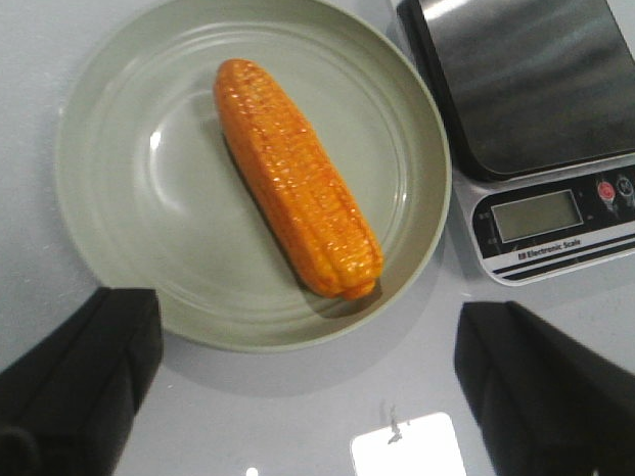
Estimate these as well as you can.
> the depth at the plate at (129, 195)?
9.9 inches
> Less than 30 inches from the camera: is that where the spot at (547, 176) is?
yes
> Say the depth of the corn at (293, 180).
9.2 inches
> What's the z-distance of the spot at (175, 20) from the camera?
10.7 inches
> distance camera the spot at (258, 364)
10.0 inches
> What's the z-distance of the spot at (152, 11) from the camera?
10.3 inches
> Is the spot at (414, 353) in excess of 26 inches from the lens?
no
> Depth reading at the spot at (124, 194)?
9.9 inches
